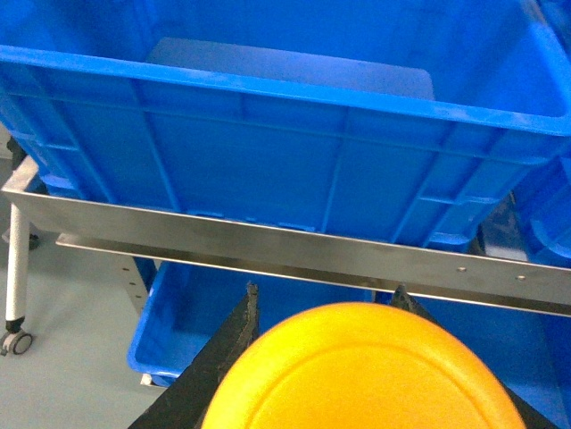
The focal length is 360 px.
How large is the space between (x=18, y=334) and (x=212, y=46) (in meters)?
0.929

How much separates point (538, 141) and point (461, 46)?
9.53 inches

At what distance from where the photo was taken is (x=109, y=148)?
0.276m

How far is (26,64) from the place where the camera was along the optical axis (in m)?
0.213

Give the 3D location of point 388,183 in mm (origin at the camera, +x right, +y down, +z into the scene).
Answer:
(71, -30, 268)

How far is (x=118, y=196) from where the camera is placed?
32.9 centimetres

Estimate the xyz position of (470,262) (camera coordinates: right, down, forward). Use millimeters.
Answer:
(165, 36, 333)

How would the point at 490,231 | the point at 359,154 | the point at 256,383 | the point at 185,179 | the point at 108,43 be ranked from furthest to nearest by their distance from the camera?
the point at 108,43 → the point at 490,231 → the point at 185,179 → the point at 359,154 → the point at 256,383

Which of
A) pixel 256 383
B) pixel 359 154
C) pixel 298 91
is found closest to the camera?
pixel 256 383

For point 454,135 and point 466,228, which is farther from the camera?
point 466,228

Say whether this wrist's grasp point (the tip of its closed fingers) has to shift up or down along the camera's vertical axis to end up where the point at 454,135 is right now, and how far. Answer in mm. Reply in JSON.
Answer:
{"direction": "up", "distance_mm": 78}

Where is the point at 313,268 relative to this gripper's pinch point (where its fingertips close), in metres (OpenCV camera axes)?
(0.012, 0.023, 0.267)

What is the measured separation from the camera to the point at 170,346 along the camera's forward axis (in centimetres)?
76.5

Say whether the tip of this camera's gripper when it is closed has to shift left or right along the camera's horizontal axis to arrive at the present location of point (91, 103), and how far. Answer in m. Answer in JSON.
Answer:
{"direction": "left", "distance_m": 0.142}

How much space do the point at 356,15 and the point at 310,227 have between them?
31.4 centimetres

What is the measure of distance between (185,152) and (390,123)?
0.148 meters

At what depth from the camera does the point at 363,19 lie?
46.7 centimetres

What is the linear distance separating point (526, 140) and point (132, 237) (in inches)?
13.80

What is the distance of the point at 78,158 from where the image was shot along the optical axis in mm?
290

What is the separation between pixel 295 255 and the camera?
0.353 meters

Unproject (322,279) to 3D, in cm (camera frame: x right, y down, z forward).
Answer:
(3.2, 6.0, 38.9)

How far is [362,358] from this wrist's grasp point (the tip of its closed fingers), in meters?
0.037

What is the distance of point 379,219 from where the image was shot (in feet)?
1.001

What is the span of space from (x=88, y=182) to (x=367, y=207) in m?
0.246

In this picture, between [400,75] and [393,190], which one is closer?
[393,190]

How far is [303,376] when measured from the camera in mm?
61

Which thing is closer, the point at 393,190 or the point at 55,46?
the point at 393,190
